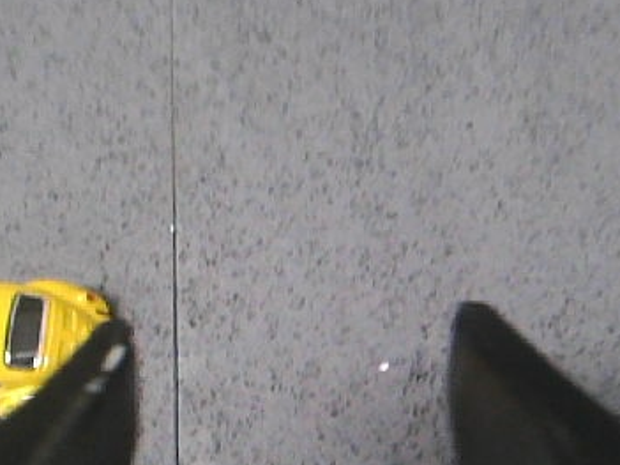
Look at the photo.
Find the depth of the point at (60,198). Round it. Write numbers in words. thirty-five centimetres
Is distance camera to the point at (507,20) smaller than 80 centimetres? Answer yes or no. yes
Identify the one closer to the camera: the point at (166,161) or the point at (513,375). the point at (513,375)
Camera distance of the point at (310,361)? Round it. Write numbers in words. thirty-one centimetres
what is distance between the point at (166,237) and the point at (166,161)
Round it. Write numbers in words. three centimetres
